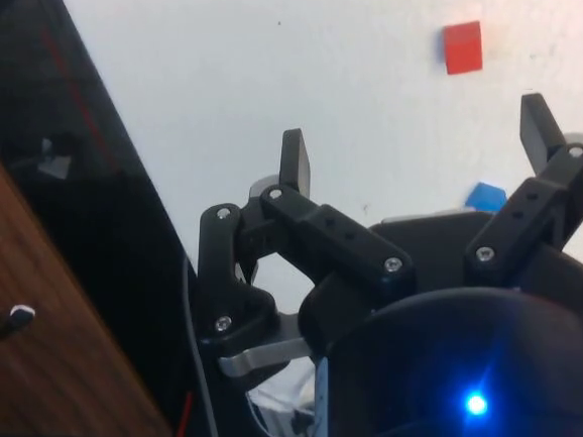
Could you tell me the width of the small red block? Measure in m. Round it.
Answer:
approx. 0.03m
